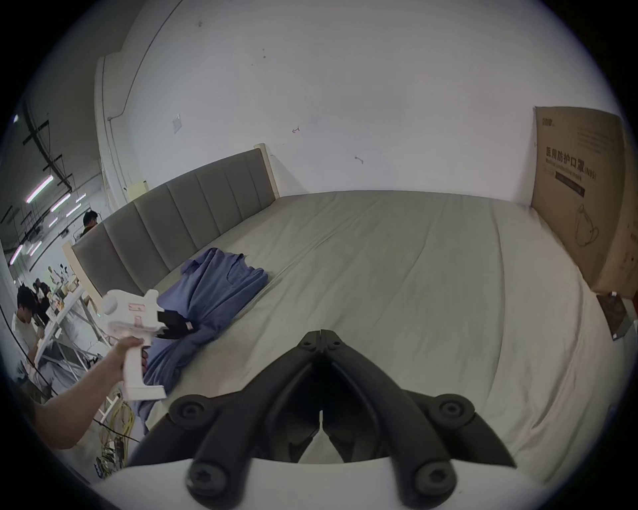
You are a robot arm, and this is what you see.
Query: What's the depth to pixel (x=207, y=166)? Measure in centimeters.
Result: 76.7 cm
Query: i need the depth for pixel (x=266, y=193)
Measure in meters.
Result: 1.134 m
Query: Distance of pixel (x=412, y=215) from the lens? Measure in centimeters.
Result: 59.6 cm
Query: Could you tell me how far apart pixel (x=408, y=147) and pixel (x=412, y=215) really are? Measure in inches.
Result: 15.7 in
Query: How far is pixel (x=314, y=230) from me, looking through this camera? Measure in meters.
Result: 0.656 m
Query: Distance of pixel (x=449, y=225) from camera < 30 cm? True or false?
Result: false
